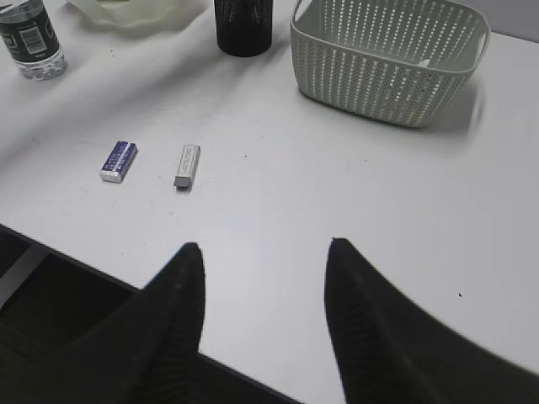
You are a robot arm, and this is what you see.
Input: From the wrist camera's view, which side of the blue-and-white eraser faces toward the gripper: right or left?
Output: right
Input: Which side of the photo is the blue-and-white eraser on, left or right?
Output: left
